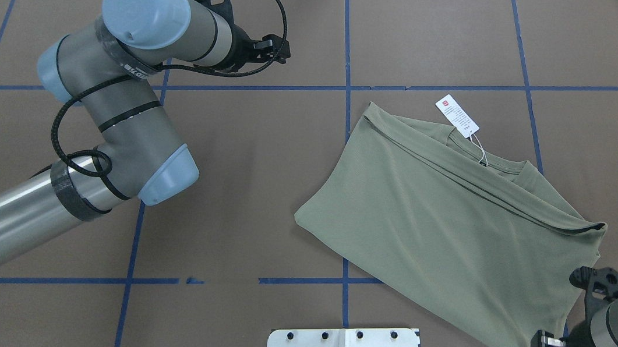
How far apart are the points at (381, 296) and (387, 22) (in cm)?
60.5
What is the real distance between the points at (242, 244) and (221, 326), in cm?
14.4
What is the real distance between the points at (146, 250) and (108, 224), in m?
0.10
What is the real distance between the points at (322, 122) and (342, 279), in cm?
31.8
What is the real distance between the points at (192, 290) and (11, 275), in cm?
33.8
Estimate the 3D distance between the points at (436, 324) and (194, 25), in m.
0.63
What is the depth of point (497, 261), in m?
0.77
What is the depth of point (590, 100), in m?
0.90
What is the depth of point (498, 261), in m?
0.77
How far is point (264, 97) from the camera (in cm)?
89.0
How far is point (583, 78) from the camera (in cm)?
90.9
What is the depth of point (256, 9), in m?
0.97
